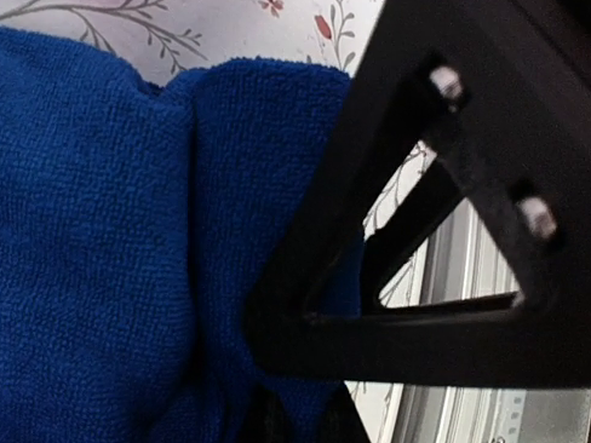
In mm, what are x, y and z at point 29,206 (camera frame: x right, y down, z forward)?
(-48, -2, 64)

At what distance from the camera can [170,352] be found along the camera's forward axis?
0.269 feet

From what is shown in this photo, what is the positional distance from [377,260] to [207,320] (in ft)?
0.15

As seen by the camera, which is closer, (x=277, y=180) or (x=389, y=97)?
(x=389, y=97)

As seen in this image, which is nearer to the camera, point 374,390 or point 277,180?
point 277,180

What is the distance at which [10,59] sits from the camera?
0.06m

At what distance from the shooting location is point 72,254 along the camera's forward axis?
0.07m

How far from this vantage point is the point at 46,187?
0.07 m

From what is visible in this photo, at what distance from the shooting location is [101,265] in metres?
0.07

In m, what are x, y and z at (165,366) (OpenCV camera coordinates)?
(-0.028, 0.031, 0.082)

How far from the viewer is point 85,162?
0.07 metres

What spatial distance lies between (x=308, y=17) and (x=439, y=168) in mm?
87

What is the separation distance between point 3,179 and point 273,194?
0.05m

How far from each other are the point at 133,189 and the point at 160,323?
28 mm

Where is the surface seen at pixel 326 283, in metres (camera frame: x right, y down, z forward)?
(0.006, 0.013, 0.085)

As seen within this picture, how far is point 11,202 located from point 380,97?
68 mm

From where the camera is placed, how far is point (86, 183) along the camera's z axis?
6.8cm

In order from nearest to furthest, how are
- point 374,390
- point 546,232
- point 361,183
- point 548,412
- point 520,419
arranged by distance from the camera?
point 546,232 < point 361,183 < point 374,390 < point 520,419 < point 548,412

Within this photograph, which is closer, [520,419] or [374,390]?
[374,390]

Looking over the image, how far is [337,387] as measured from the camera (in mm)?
87

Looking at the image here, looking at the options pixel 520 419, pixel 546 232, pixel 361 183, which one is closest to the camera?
pixel 546 232

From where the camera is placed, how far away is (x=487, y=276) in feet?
0.72

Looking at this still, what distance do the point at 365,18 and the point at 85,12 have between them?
0.12 metres
